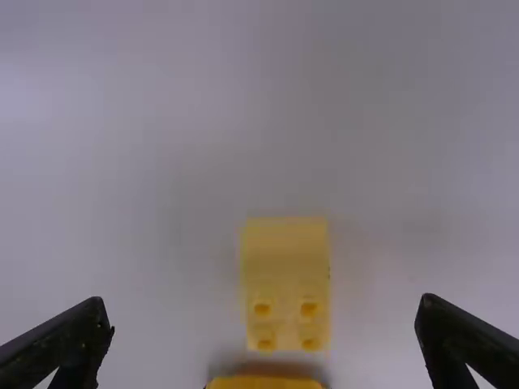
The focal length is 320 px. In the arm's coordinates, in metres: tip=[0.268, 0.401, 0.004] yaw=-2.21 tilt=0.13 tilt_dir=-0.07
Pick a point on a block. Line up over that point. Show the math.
Block: at (284, 250)
Spot straight below the gripper: (266, 282)
Gap right in the image ≈ 0.006 m
Gap up in the image ≈ 0.010 m
Image right, in the arm's axes = (cos(yaw), sin(yaw)) = (cos(-2.21), sin(-2.21)) = (-0.597, -0.803)
Image up, in the arm's axes = (-sin(yaw), cos(yaw)) = (0.803, -0.597)
Move = gap right * image right + gap up * image up = 0.006 * (-0.597, -0.803) + 0.010 * (0.803, -0.597) = (0.004, -0.011) m
Target = tip + move = (0.268, 0.401) + (0.004, -0.011) = (0.272, 0.390) m
Length of the move = sqrt(0.004^2 + (-0.011)^2) = 0.012 m
Lined up before the move (within 0.02 m)? 0.012 < 0.02, so yes
